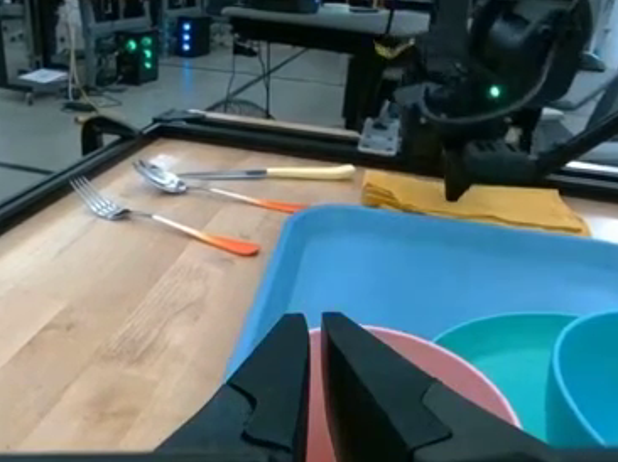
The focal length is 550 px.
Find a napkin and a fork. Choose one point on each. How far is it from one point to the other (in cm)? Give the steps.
Napkin: pixel (517, 206), depth ≈ 61.9 cm
Fork: pixel (102, 204), depth ≈ 54.3 cm
Offset across the image ≈ 45.0 cm
Depth offset = 61.9 − 54.3 = 7.6 cm
Straight-line distance = √(offset across the image² + depth offset²) = √(45.0² + 7.6²) = 45.6 cm
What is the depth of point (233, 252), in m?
0.48
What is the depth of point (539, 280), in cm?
47.5
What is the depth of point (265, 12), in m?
1.21
